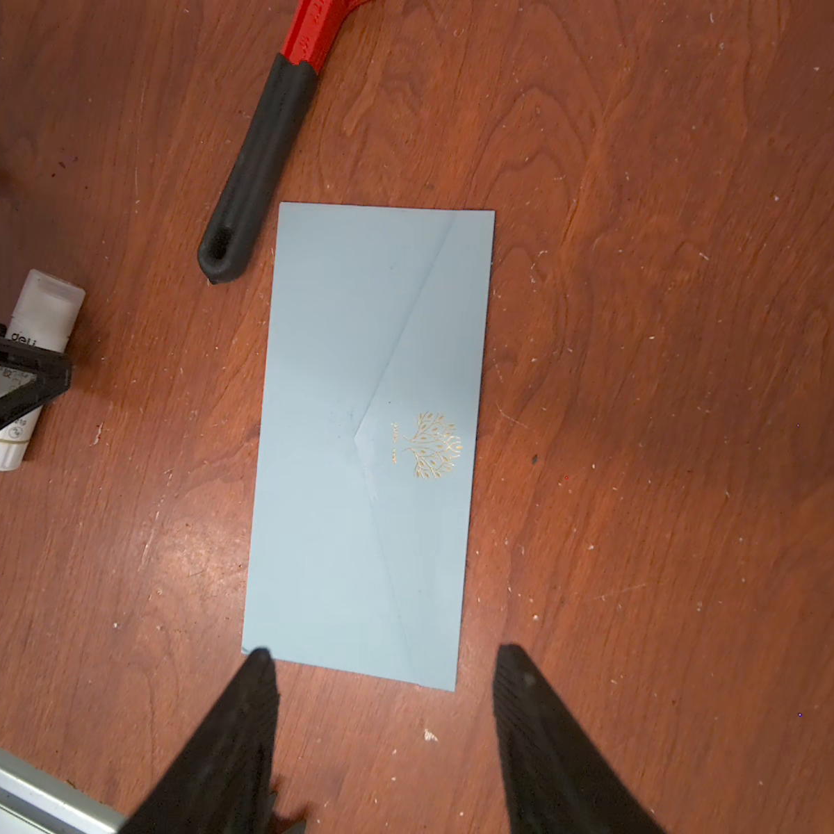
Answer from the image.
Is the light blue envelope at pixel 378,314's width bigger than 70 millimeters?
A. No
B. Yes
B.

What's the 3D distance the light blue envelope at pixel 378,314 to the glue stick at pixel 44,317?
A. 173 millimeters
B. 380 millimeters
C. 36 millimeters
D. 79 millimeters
A.

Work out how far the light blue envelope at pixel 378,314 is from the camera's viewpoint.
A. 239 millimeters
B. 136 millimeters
A.

